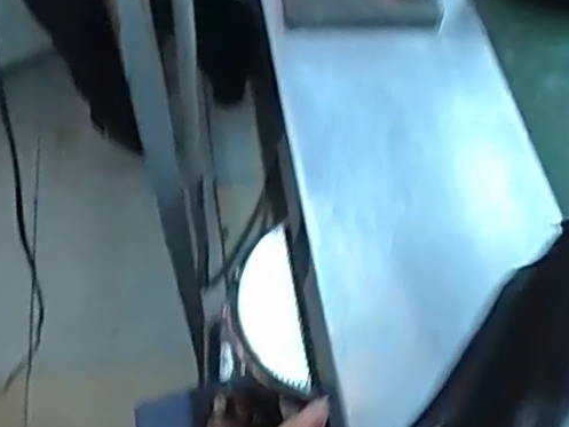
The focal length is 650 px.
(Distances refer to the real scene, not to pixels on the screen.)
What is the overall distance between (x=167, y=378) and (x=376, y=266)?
943mm

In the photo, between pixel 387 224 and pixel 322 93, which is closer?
pixel 387 224

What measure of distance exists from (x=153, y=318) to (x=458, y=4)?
0.937 meters

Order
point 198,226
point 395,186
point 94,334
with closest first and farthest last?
point 395,186
point 198,226
point 94,334

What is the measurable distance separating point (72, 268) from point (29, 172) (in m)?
0.277

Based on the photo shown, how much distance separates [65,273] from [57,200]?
0.189 meters

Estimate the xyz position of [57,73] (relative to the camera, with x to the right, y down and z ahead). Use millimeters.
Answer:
(-581, -358, 1718)

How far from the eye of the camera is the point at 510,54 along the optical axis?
71.4 centimetres

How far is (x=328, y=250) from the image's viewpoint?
21.70 inches

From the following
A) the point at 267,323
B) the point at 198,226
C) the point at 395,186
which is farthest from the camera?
the point at 267,323

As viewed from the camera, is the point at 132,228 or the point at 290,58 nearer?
the point at 290,58

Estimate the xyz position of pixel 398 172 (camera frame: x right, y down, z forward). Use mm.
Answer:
(108, -39, 611)

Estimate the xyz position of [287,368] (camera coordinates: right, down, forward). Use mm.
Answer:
(5, 223, 932)

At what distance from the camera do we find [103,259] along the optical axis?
140.8 centimetres

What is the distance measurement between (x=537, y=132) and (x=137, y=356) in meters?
0.977

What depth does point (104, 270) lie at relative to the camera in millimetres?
1395

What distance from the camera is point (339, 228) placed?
56.9 centimetres

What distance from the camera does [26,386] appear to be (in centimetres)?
125.3

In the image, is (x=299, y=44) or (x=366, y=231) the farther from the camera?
(x=299, y=44)

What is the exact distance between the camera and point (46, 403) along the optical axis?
1265mm

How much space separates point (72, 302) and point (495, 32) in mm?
1018

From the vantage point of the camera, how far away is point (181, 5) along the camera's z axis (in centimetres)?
52.0

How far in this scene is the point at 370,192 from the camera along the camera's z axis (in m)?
0.596
